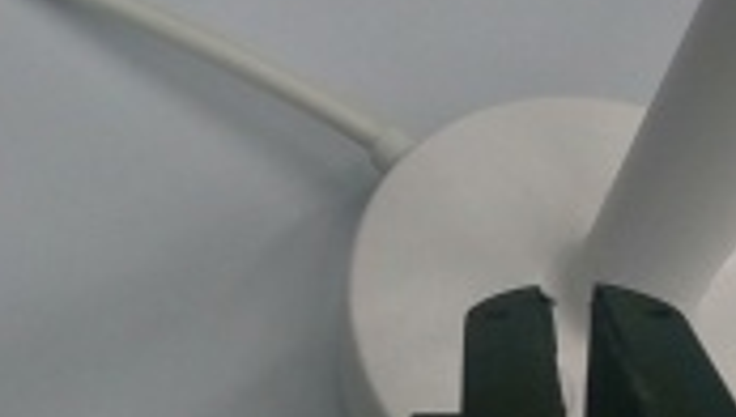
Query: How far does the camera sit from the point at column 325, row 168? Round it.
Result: 21cm
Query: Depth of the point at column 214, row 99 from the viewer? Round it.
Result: 22cm
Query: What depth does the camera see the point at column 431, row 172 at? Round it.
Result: 18cm
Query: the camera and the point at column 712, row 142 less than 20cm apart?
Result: yes
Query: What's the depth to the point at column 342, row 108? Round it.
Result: 21cm
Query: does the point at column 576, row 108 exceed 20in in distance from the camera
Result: no
